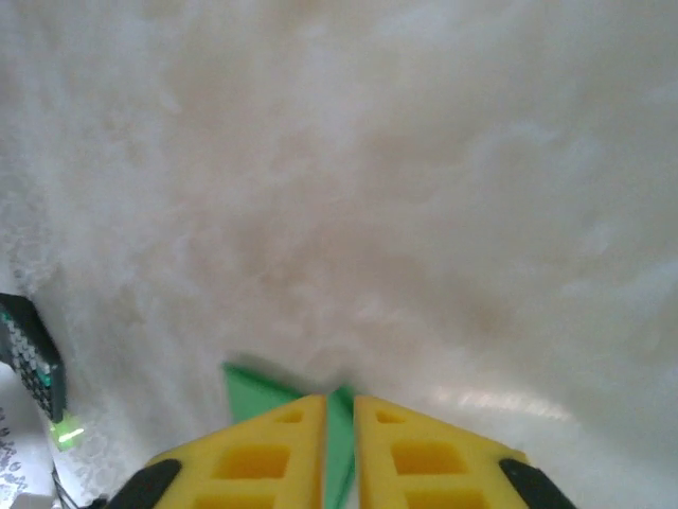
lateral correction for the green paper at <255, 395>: left
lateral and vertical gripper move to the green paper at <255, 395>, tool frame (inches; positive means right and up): -1.4, -2.2
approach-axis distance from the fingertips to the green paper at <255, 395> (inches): 2.6
